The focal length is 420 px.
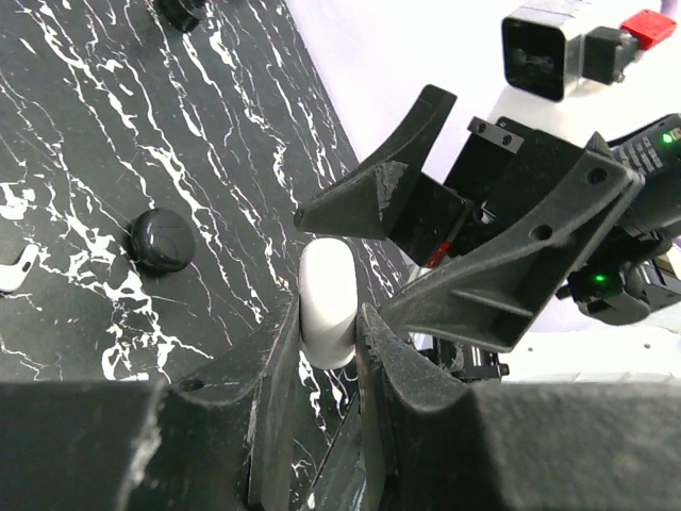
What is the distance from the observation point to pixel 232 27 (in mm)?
492

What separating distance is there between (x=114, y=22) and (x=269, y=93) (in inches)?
8.12

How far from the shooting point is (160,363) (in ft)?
0.95

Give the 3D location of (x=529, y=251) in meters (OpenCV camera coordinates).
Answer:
(0.085, -0.003, 0.179)

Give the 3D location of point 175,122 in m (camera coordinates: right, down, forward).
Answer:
(-0.140, -0.120, 0.367)

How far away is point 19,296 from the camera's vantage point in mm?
228

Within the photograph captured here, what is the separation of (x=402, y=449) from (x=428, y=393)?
0.01 m

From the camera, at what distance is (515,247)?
7.04 inches

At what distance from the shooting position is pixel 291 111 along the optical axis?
55.4cm

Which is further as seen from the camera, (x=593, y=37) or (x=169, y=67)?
(x=169, y=67)

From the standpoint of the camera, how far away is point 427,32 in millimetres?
619

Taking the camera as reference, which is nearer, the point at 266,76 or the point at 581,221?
the point at 581,221

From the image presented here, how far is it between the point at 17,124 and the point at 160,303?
14.3cm

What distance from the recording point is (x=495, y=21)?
1.914ft

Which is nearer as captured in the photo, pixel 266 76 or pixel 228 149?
pixel 228 149

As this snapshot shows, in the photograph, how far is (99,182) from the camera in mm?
289

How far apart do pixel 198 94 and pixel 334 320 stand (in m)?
0.35

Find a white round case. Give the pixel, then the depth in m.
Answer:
(328,298), 0.137 m
